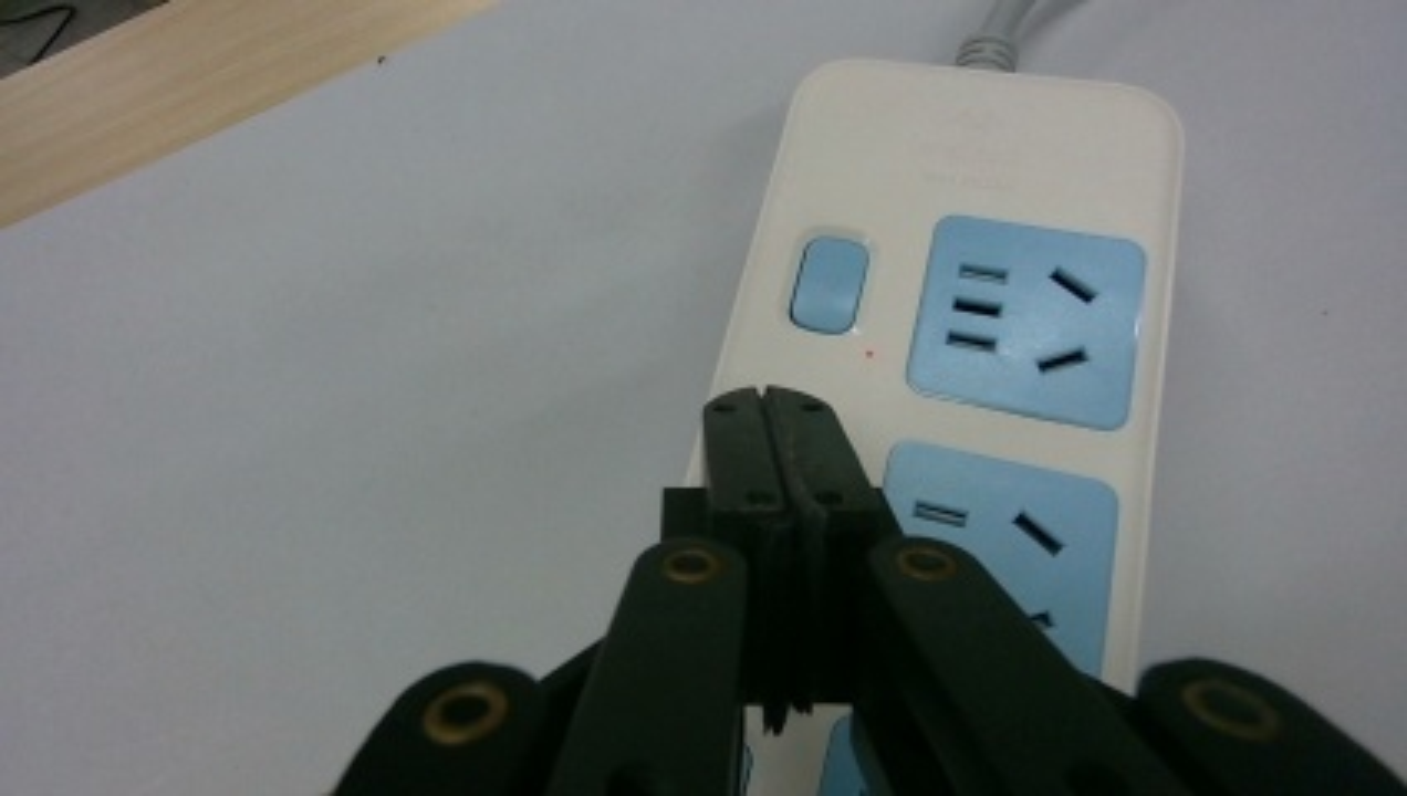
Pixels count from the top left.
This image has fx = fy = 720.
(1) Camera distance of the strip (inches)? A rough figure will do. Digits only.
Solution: 5
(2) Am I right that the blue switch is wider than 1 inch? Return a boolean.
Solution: false
